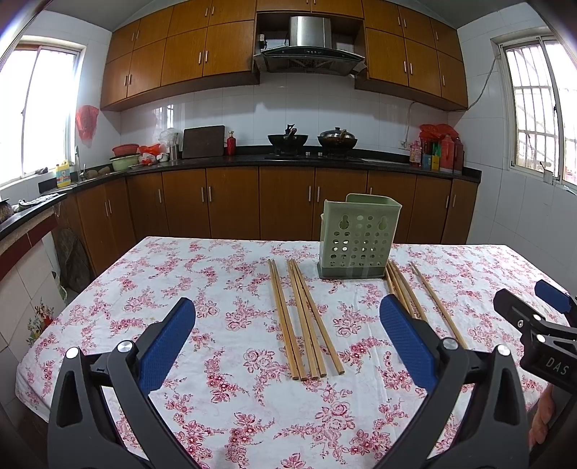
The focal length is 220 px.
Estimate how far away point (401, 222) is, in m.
1.57
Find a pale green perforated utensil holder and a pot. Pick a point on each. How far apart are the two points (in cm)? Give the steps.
Pale green perforated utensil holder: at (359, 227), depth ≈ 34.9 cm
Pot: at (339, 139), depth ≈ 151.5 cm
Difference across the image ≈ 74.4 cm
Depth difference = 151.5 - 34.9 = 116.6 cm
Distance = √(difference across the image² + depth difference²) = √(74.4² + 116.6²) = 138.3 cm
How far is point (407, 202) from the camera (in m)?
1.51
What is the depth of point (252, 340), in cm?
25.3
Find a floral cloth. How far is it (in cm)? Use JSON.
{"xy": [229, 399], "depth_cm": 17.1}
